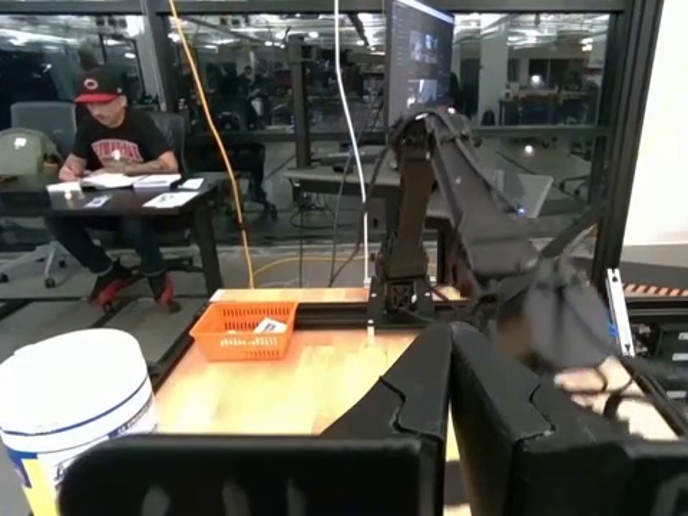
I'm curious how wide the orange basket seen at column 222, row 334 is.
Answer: 159 mm
